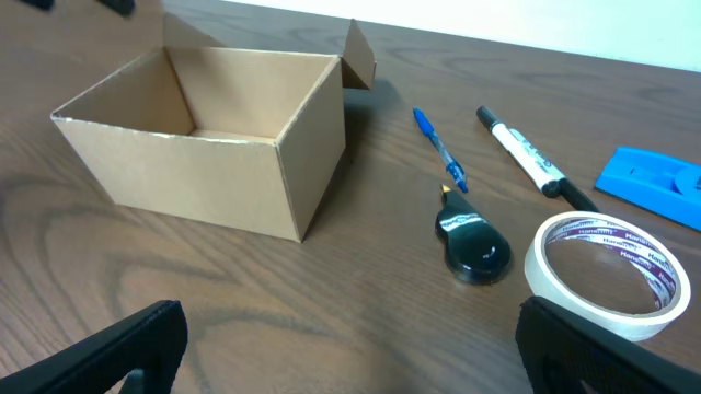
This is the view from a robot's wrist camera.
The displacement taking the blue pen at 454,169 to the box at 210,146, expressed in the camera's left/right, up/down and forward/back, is 0.192 m left, 0.009 m up and 0.092 m back.
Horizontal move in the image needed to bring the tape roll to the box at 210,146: left.
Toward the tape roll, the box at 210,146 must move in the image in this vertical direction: down.
